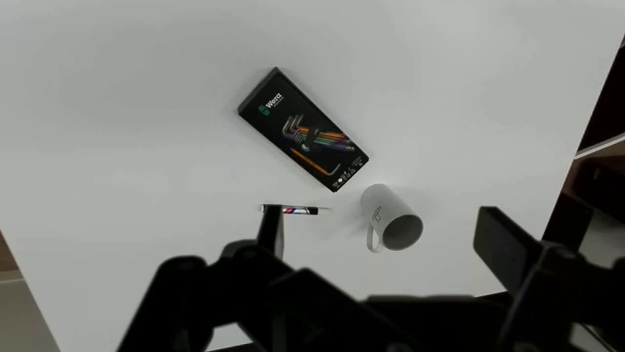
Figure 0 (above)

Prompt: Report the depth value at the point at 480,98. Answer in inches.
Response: 28.4 inches.

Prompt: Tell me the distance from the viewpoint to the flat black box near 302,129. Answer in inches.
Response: 24.3 inches.

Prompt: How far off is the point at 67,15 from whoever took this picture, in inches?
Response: 19.0 inches.

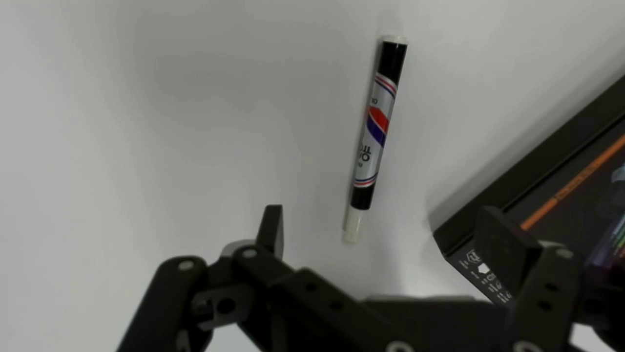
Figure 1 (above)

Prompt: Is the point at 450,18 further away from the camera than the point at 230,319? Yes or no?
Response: Yes.

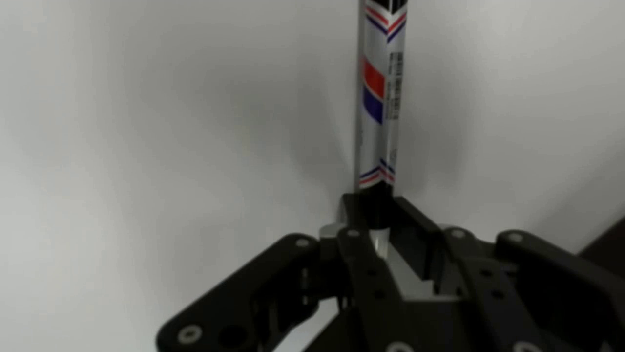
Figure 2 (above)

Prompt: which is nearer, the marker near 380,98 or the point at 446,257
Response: The point at 446,257.

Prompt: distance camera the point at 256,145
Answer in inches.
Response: 6.4 inches.

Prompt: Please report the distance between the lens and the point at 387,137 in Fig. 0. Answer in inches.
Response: 27.9 inches.

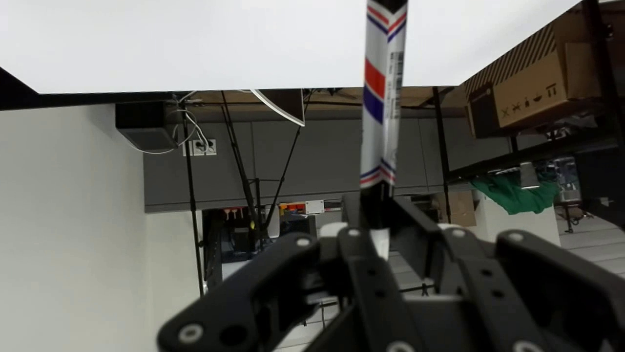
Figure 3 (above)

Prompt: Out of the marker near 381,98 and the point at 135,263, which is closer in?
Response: The marker near 381,98.

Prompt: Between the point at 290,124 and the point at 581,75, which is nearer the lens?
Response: The point at 581,75.

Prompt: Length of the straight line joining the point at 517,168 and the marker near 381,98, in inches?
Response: 85.9 inches.

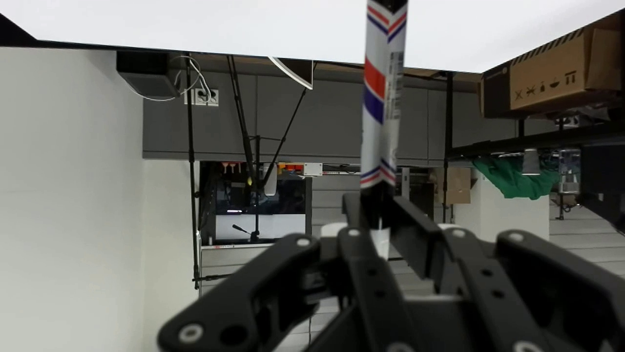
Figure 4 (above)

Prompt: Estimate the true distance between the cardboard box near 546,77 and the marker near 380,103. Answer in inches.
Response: 84.1 inches.

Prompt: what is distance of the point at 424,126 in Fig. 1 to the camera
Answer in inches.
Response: 9.7 inches.

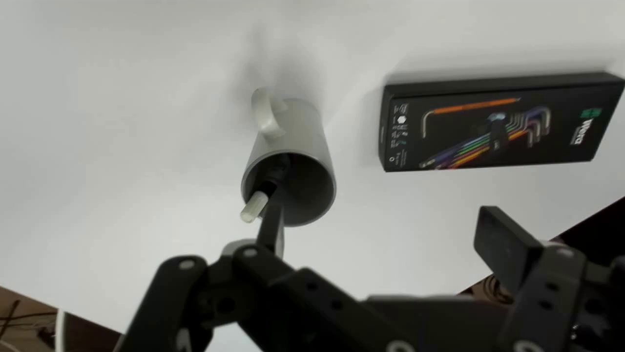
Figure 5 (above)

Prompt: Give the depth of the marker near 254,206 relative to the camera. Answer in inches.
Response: 12.2 inches.

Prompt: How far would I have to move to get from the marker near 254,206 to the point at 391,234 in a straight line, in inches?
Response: 10.7 inches.

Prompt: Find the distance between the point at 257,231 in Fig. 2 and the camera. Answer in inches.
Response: 7.0 inches.

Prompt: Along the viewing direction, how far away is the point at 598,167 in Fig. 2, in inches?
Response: 5.9 inches.

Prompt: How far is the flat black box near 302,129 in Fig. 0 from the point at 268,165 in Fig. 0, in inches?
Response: 4.0 inches.

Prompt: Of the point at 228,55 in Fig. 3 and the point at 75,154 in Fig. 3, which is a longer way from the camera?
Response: The point at 75,154 in Fig. 3.

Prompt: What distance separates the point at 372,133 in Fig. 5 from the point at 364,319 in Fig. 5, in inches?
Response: 14.2 inches.

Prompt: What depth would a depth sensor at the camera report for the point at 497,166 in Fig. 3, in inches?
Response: 81.0 inches.

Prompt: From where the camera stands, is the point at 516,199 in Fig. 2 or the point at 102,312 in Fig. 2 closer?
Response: The point at 516,199 in Fig. 2.

